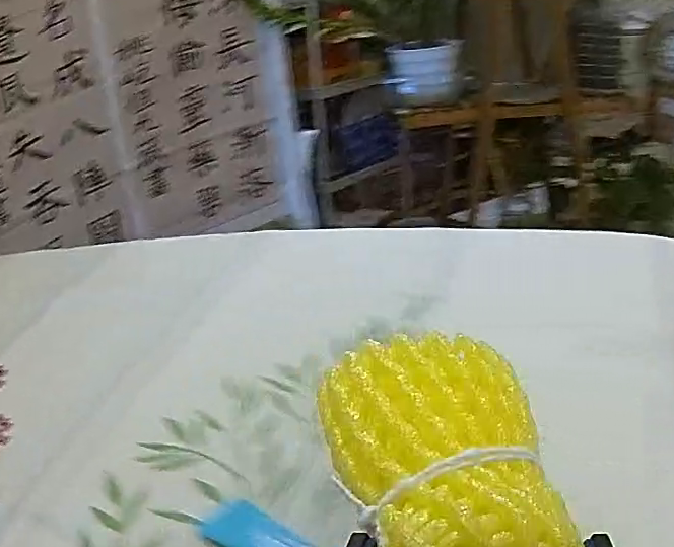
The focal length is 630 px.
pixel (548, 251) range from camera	38 centimeters.
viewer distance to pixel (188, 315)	38 centimeters.
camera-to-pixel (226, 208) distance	123 centimeters.
